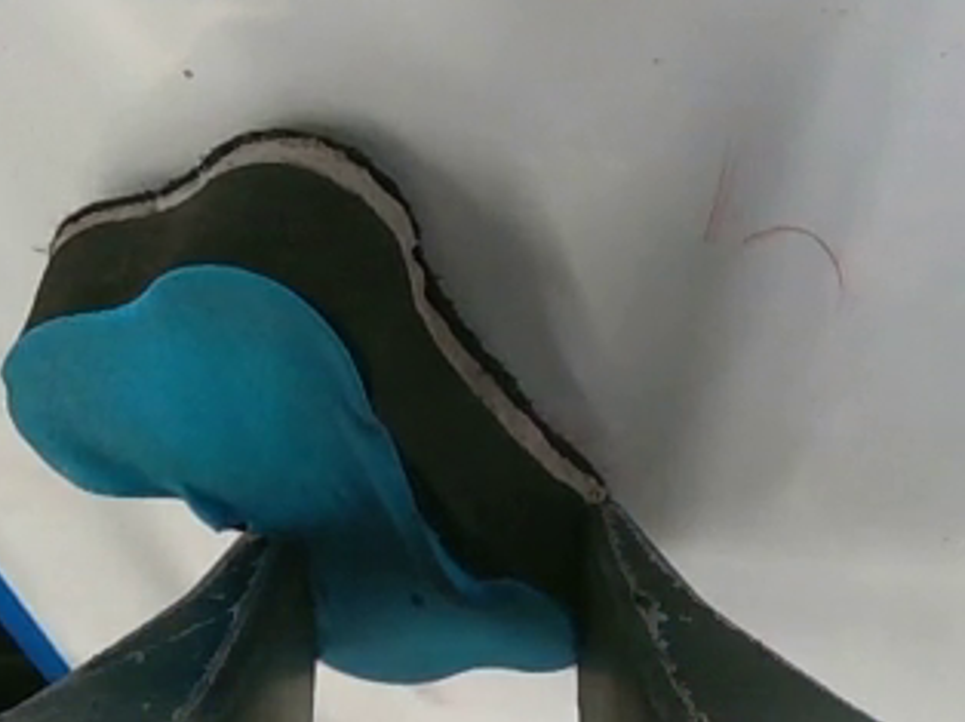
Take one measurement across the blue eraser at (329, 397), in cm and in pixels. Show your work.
Real span ≈ 6.1 cm
Opposite edges: (72, 215), (578, 575)
Span in the image = √((578 - 72)² + (575 - 215)²) = 621 px
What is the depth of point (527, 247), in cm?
11.4
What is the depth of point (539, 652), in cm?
12.4
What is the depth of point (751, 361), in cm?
13.0
